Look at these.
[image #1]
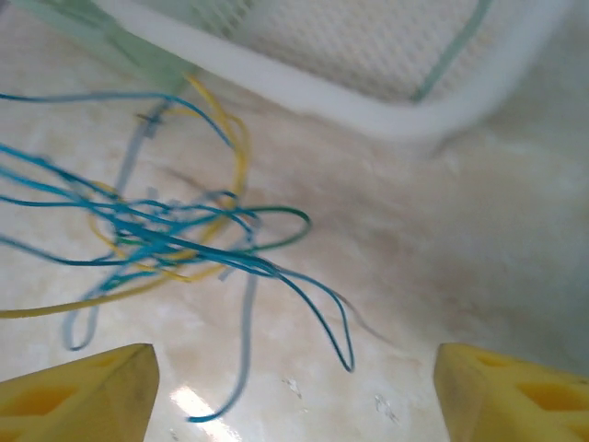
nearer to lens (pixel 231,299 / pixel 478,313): Pixel 478,313.
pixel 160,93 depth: 331mm.
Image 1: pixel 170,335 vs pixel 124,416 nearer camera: Pixel 124,416.
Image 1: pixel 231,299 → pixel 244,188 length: 81mm.
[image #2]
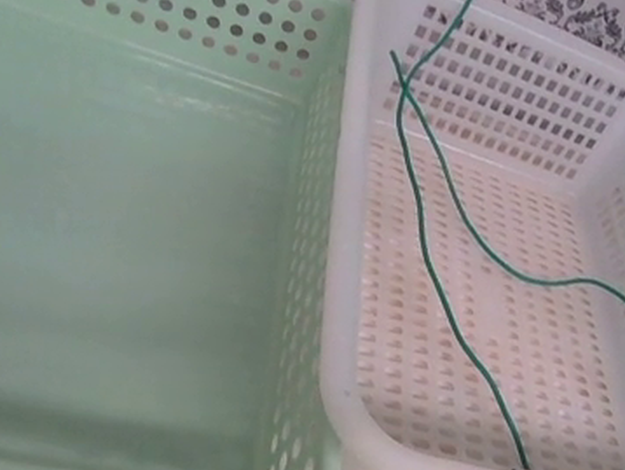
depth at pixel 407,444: 337mm.
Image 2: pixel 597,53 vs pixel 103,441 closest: Pixel 103,441.
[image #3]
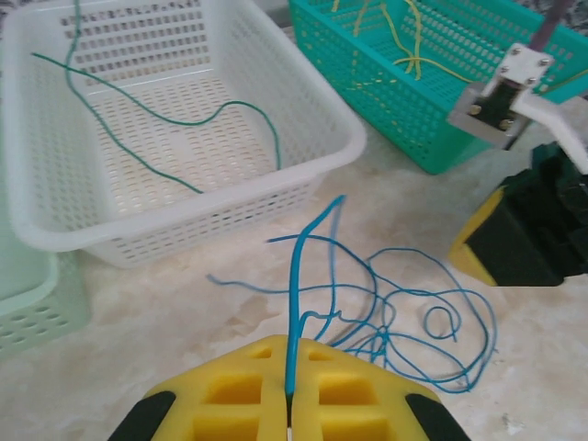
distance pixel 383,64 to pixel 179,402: 373mm.
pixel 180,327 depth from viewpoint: 298mm.
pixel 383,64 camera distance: 361mm.
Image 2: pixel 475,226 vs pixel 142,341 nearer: Pixel 142,341.
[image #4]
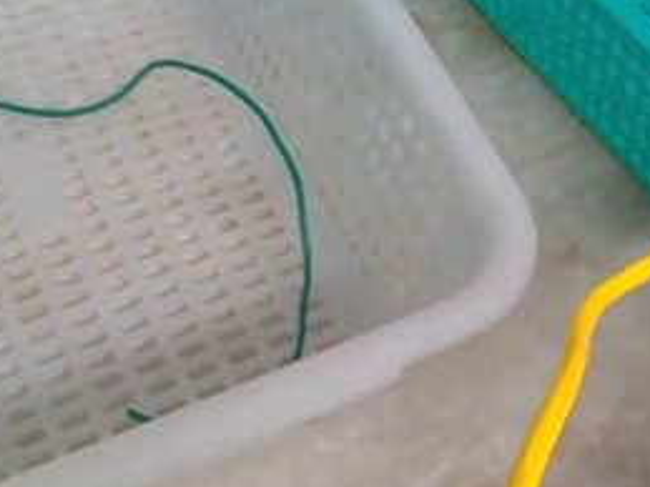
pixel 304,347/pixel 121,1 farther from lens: Pixel 121,1.
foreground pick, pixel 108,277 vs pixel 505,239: Pixel 505,239.
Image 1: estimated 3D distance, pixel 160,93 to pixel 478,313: 311mm.
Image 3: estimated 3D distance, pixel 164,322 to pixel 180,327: 14mm.
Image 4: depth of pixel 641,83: 375mm.
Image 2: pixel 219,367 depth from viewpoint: 338mm.
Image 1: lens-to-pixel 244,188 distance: 268mm.
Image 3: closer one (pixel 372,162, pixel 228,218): Pixel 228,218.
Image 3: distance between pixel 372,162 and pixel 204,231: 222mm.
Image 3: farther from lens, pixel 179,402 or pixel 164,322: Pixel 164,322.
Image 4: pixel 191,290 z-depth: 396mm.
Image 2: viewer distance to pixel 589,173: 513mm.
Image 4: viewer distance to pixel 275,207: 418mm.
